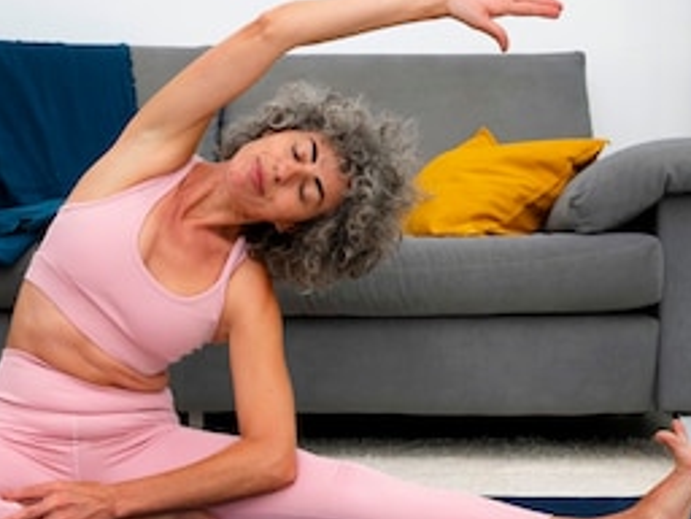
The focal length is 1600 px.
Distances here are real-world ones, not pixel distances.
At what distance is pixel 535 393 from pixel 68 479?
1.23 metres

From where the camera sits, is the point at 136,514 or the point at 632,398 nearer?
the point at 136,514

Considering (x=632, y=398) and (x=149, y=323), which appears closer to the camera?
(x=149, y=323)

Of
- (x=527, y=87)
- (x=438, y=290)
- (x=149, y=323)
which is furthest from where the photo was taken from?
(x=527, y=87)

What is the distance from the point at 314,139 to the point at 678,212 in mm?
1241

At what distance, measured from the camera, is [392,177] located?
243 cm

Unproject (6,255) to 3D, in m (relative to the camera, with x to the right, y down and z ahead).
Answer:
(-0.69, -0.01, 3.27)

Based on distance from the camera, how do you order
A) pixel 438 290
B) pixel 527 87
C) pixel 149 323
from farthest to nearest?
pixel 527 87 → pixel 438 290 → pixel 149 323

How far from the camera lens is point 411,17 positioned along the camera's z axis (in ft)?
7.56

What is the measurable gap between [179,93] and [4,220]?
40.9 inches

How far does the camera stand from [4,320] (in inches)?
132

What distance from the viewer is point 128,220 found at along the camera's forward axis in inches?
95.7

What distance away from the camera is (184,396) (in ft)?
11.1

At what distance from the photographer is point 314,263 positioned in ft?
7.94

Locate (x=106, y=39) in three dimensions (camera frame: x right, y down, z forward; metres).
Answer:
(-0.67, -0.61, 4.46)

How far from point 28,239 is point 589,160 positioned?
1.30m

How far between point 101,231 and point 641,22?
2.47 m

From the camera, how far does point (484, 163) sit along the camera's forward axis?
12.2 ft

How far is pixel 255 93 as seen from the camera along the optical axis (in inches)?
164

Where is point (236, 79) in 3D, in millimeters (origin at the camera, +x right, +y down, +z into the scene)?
(-166, -273, 2436)

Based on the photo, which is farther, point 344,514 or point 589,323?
point 589,323

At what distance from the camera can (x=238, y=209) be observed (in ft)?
7.83

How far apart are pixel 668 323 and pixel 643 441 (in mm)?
411
